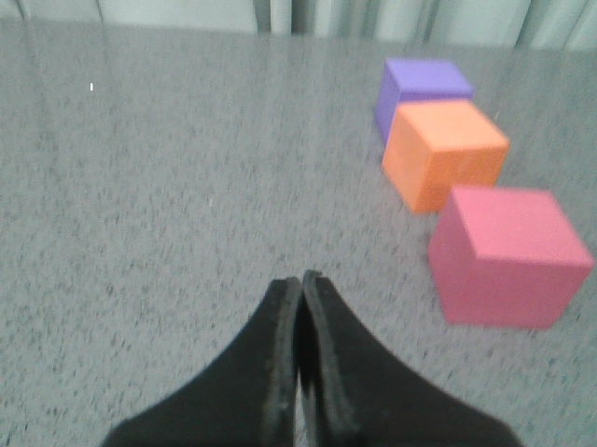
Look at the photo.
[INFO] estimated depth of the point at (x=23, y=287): 10.5 inches
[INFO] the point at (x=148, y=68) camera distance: 19.5 inches
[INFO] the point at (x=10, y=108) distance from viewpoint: 16.3 inches
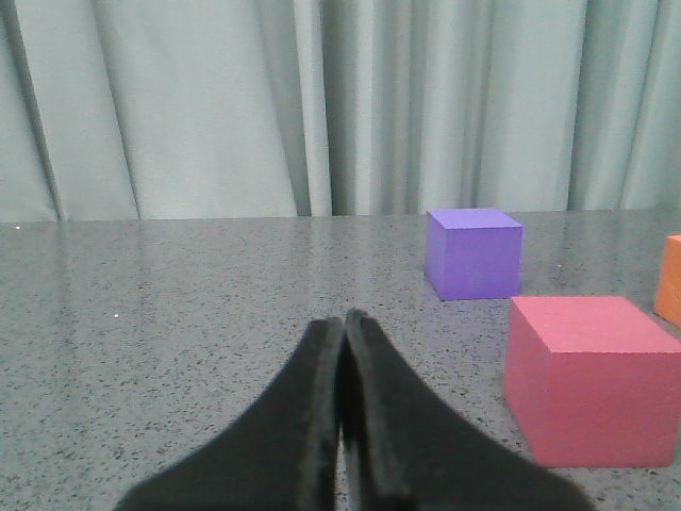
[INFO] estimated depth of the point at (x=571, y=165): 26.8 inches
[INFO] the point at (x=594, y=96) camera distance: 25.9 inches
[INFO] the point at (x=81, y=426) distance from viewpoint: 10.7 inches
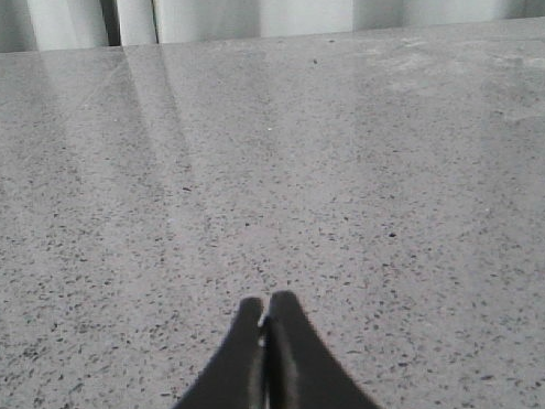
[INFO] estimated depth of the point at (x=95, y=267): 10.4 inches
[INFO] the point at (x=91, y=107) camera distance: 18.2 inches
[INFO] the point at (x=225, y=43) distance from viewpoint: 24.3 inches
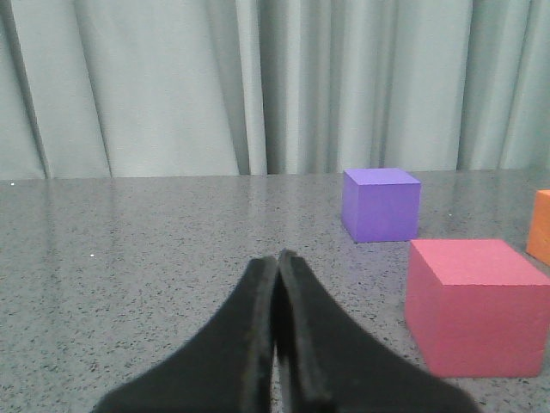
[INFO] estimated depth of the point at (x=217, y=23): 24.2 inches
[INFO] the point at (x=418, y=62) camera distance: 25.2 inches
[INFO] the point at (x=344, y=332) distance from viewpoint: 3.0 inches
